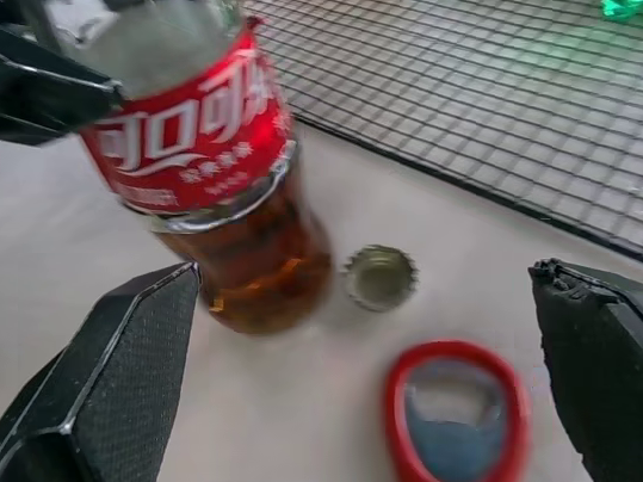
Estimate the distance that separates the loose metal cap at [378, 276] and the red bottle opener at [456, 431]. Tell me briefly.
I'd say 6.1 centimeters.
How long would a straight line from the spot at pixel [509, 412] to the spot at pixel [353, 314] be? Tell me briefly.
6.1 centimeters or so.
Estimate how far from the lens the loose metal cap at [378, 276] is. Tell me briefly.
Its depth is about 18.2 centimeters.
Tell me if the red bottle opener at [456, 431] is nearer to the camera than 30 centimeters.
yes
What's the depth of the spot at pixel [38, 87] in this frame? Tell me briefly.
Estimated at 9.3 centimeters.
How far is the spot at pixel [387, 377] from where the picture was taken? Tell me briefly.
I'd estimate 16.0 centimeters.
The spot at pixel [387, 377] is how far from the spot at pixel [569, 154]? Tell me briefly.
Approximately 13.1 centimeters.
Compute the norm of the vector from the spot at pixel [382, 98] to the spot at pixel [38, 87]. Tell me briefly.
Around 18.6 centimeters.
